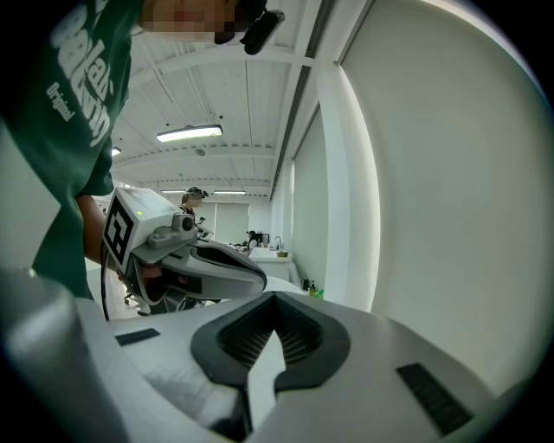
Q: Measured from the camera, is the surface at x=341, y=222 farther than the surface at x=286, y=167?
A: nope
Q: Does the surface at x=293, y=199 appear deeper in the image than the surface at x=200, y=183?
A: nope
Q: Distance from the surface at x=293, y=199 to the surface at x=346, y=162, in metres?
A: about 1.662 m
Q: quick q: the surface at x=365, y=259 under 0.3 m from the cam?
A: nope
Q: Depth of the surface at x=346, y=162 from the viewer, in metres?
A: about 0.549 m
Q: Find the distance between the surface at x=350, y=143 and the camera. Report lengths in metres.
A: about 0.552 m
